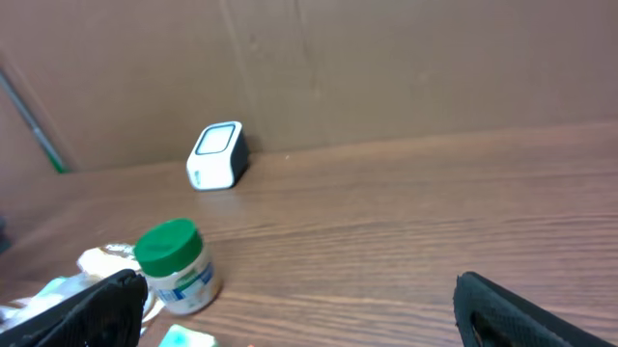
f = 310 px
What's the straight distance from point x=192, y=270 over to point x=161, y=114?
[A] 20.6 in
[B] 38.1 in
A

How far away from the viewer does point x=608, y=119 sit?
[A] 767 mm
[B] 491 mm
B

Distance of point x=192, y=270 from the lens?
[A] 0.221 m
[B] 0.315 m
B

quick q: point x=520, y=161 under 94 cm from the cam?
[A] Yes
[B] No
A

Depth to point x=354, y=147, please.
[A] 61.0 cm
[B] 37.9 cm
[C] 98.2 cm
A

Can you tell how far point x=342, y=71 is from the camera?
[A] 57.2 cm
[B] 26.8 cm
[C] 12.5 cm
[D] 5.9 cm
A

